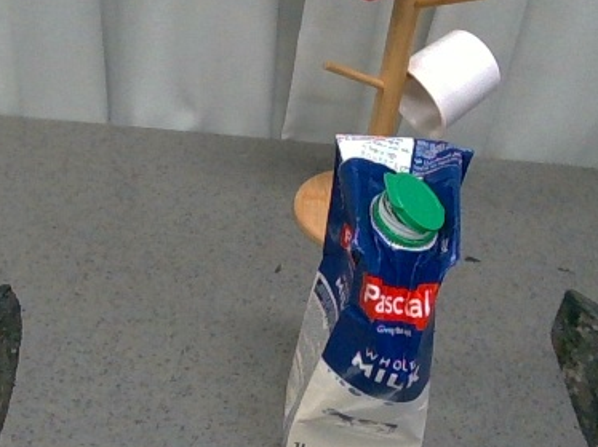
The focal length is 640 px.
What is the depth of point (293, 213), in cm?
60.1
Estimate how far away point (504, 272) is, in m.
0.549
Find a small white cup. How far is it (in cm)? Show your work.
Pixel: (453, 72)
Endpoints: (419, 52), (469, 109)
Size in the image = √((469 − 419)² + (109 − 52)²) = 76 px
True size ≈ 6.1 cm
Distance from the camera = focal length × true size / size in the image = 640 × 6.1 / 76 = 51.4 cm
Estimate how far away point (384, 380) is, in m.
0.288
